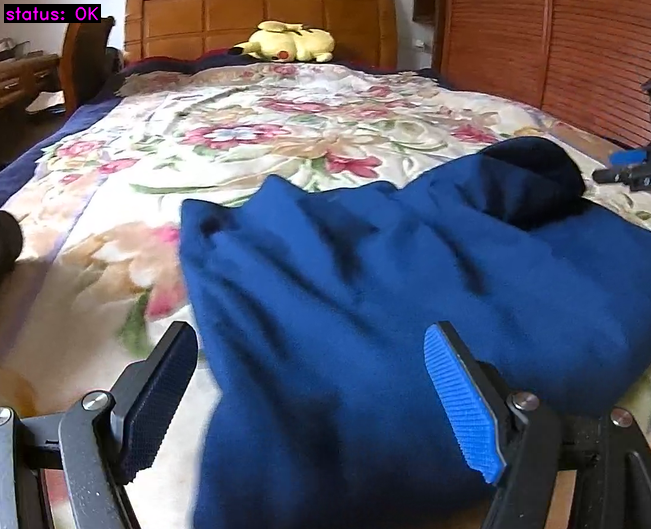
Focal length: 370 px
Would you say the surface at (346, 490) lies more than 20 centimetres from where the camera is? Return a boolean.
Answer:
false
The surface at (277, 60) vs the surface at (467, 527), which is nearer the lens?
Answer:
the surface at (467, 527)
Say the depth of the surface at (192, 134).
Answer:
about 61.9 centimetres
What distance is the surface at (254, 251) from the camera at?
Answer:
about 25.5 centimetres
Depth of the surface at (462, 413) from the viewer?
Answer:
about 8.3 centimetres
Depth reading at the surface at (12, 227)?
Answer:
about 24.9 centimetres
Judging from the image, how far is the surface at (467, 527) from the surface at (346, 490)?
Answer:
about 7.1 centimetres
